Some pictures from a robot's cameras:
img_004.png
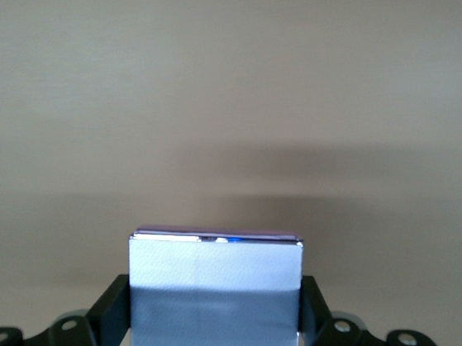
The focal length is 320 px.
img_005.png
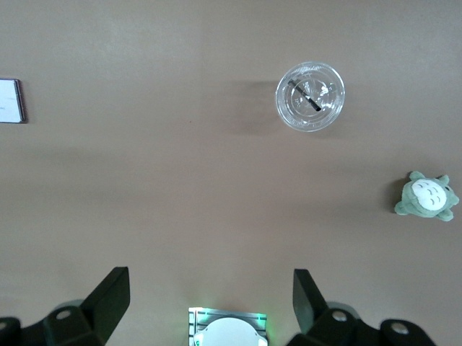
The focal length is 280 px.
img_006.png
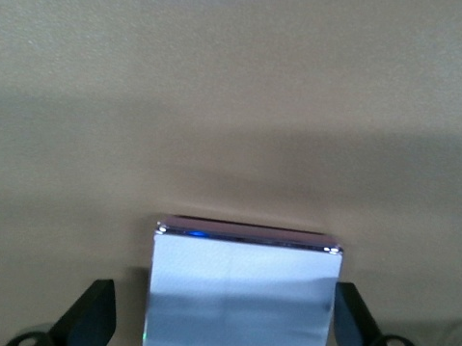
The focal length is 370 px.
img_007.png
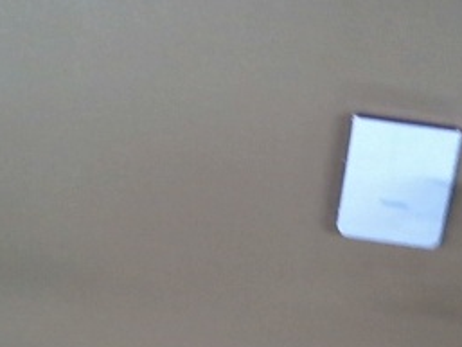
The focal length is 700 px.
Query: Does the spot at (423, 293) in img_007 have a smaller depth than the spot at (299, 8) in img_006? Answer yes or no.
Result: No
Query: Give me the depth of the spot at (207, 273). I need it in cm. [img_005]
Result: Roughly 67.0 cm
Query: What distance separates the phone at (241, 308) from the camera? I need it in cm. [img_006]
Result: Roughly 15.3 cm
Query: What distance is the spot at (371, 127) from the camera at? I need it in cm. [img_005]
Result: Roughly 54.3 cm
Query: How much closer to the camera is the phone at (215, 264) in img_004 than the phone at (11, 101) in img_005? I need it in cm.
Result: 42.9 cm
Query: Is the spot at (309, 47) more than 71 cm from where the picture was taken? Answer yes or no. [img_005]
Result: No
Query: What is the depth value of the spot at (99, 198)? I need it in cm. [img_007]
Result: Roughly 53.6 cm
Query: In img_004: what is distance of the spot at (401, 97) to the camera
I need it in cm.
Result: Roughly 28.7 cm
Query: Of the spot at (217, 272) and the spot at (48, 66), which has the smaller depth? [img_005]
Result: The spot at (48, 66)
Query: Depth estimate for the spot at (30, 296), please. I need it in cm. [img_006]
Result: Roughly 17.1 cm
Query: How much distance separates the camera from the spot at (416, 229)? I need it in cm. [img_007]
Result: Roughly 49.3 cm
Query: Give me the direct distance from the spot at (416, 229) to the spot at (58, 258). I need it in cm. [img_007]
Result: Roughly 27.5 cm
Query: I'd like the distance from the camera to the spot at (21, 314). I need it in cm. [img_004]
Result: Roughly 32.0 cm
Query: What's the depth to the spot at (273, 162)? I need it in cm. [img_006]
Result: Roughly 15.4 cm
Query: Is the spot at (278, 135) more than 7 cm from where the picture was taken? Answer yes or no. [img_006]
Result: Yes
